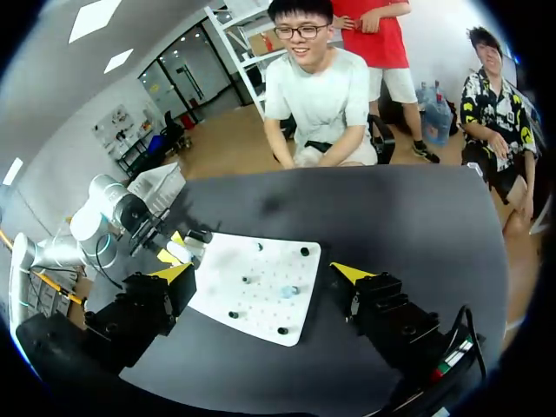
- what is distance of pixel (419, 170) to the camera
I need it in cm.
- approximately 27.8 cm
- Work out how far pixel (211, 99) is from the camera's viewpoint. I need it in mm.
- approximately 3689 mm
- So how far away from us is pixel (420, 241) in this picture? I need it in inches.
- approximately 8.0 in
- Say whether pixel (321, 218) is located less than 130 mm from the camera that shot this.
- no
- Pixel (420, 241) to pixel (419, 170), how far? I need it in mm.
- approximately 164 mm
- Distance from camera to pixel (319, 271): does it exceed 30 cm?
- no
